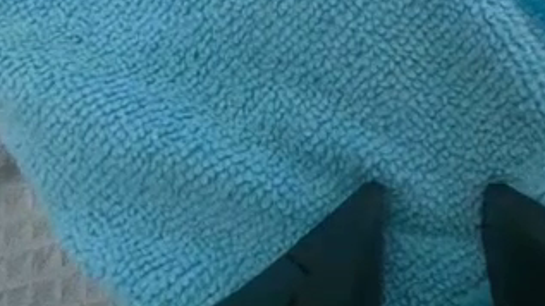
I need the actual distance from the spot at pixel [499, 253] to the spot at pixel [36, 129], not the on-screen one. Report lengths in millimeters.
approximately 100 millimeters

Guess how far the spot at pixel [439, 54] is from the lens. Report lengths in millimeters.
approximately 101 millimeters

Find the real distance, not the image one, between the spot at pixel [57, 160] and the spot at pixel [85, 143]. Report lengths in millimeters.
approximately 8 millimeters

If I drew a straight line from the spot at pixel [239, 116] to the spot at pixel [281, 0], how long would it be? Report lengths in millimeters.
approximately 25 millimeters

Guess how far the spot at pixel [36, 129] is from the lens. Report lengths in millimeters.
approximately 132 millimeters

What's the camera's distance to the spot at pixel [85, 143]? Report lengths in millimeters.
approximately 127 millimeters

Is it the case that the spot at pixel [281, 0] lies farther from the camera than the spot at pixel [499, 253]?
yep

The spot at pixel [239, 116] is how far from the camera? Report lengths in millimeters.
approximately 120 millimeters

